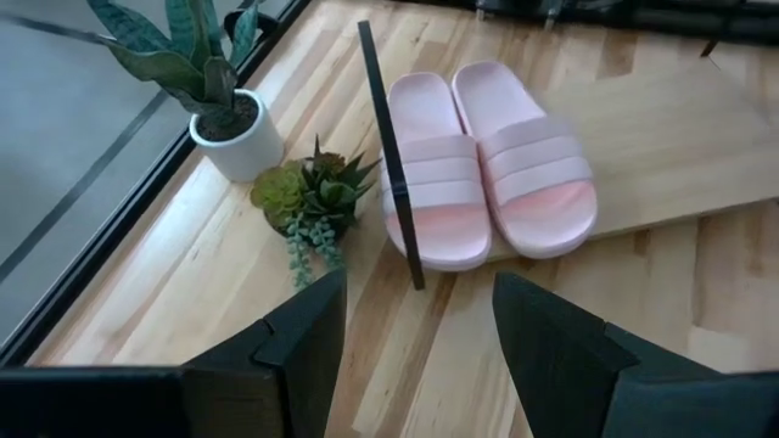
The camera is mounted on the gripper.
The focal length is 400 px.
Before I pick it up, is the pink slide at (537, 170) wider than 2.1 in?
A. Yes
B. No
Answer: A
